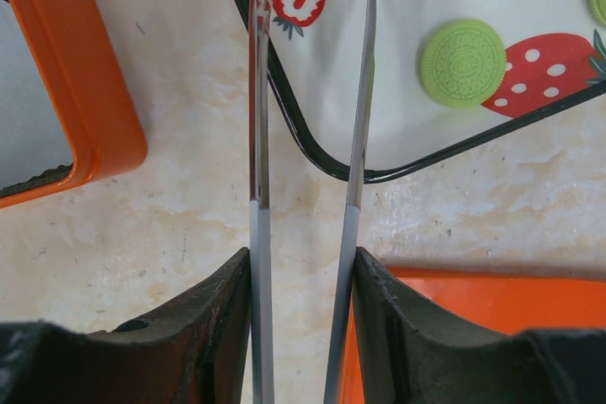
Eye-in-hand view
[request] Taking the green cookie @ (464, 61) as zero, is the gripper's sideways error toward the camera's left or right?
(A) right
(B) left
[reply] B
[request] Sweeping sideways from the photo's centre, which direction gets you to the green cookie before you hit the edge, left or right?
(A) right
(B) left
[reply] A
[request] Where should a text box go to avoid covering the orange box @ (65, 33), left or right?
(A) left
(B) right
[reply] B
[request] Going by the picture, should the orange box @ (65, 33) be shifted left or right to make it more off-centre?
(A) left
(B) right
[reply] A
